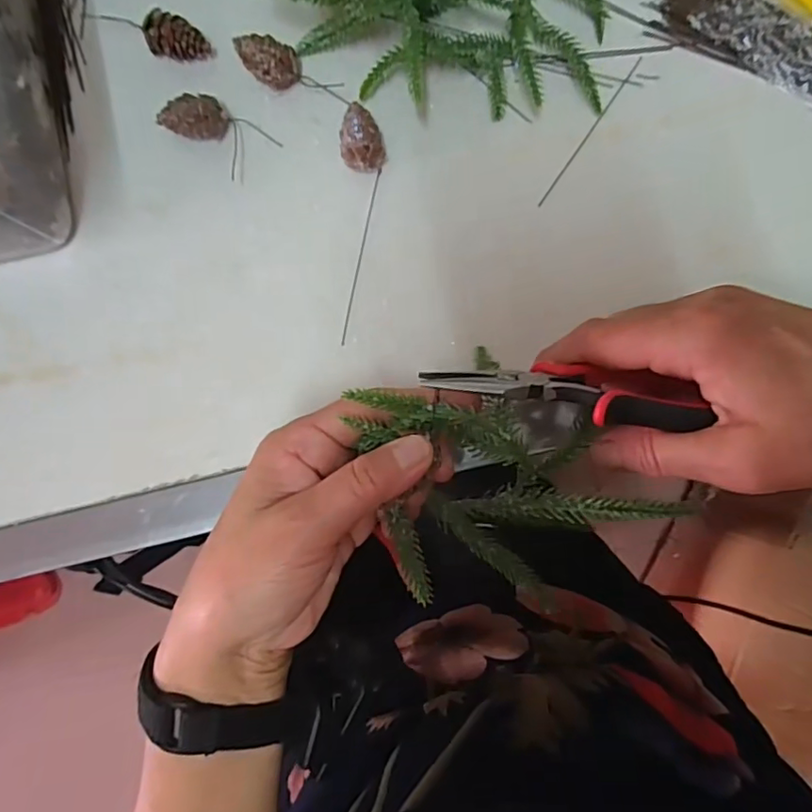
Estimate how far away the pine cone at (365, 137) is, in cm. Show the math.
Opposite edges: (357, 102), (361, 172)
True span: about 3.8 cm
Span in the image = sqrt((361 - 357)^2 + (172 - 102)^2) = 70 px
Focal length: about 570 px
Depth = focal length * true span / span in the image = 570 * 3.8 / 70 = 30.9 cm
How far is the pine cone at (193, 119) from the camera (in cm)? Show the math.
Opposite edges: (161, 108), (228, 129)
True span: about 3.9 cm
Span in the image = sqrt((228 - 161)^2 + (129 - 108)^2) = 70 px
Depth = focal length * true span / span in the image = 570 * 3.9 / 70 = 31.8 cm
